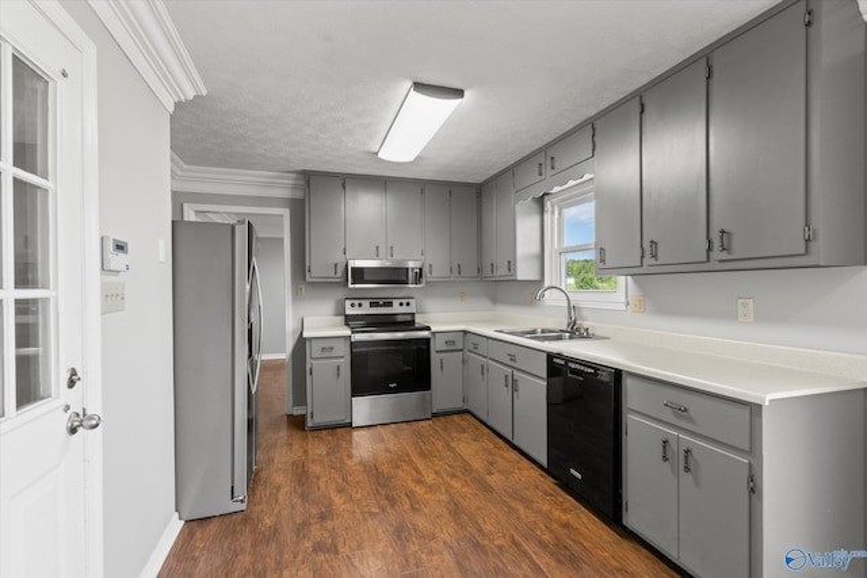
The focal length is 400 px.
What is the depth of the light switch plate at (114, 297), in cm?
147.4
